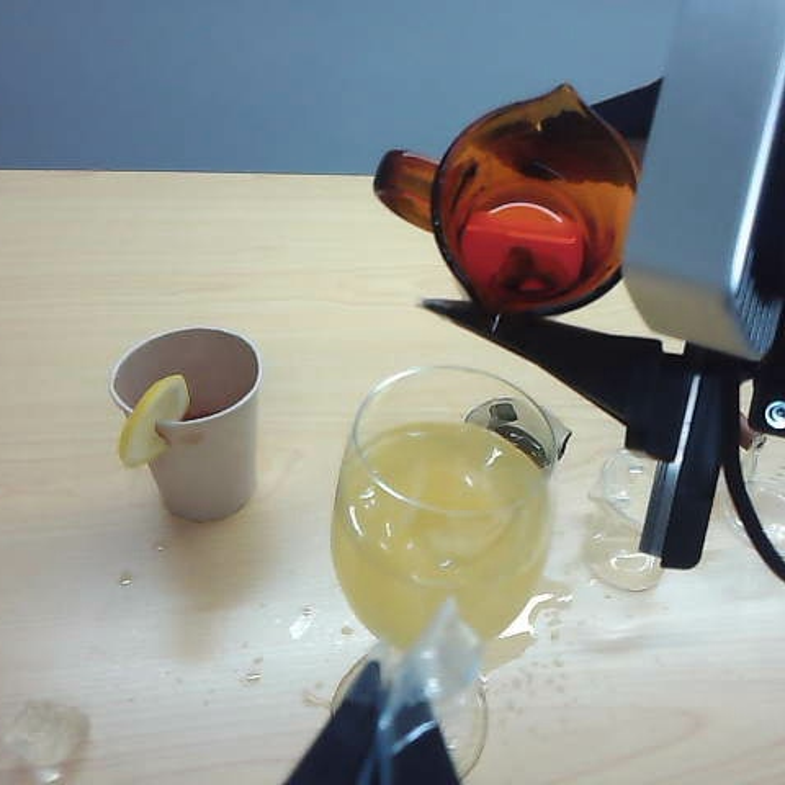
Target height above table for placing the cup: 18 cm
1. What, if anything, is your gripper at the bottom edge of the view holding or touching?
It is holding a clear, ice-like piece between its black fingertips.
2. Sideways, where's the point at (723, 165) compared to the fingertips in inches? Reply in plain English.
2 in to the right, roughly.
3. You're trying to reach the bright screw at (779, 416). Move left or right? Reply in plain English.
The answer is right.
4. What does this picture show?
A stemmed glass of yellow drink stands on a wet wooden table beside a paper cup with a lemon slice, with an amber glass jug held by a robot gripper above.
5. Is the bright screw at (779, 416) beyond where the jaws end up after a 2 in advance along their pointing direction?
Yes.
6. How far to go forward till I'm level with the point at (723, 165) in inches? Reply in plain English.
It's 2 in.
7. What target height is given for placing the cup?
18 cm
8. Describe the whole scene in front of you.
A light wooden table holds a stemmed glass of yellow liquid, a pale cup with a lemon slice on its rim and some small clear glassware. Another black and silver gripper comes in from the right beside a tilted amber jug with red liquid in it. There are wet spots on the tabletop and a blue-grey surface behind it.
